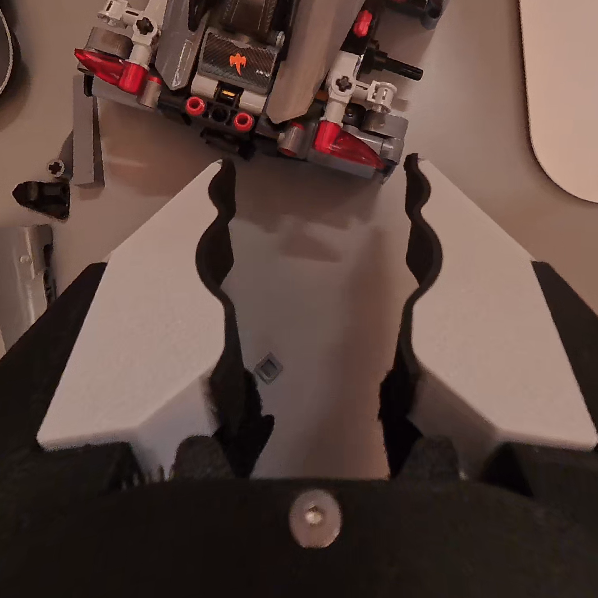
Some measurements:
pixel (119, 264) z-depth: 9 cm
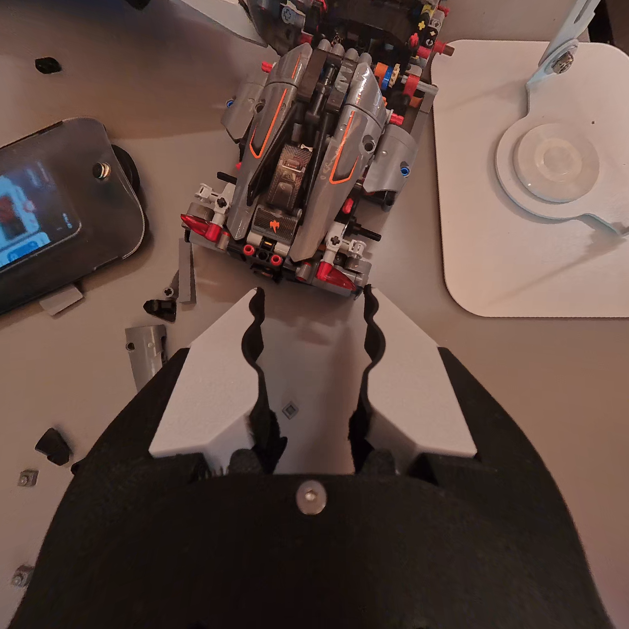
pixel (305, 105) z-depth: 14 cm
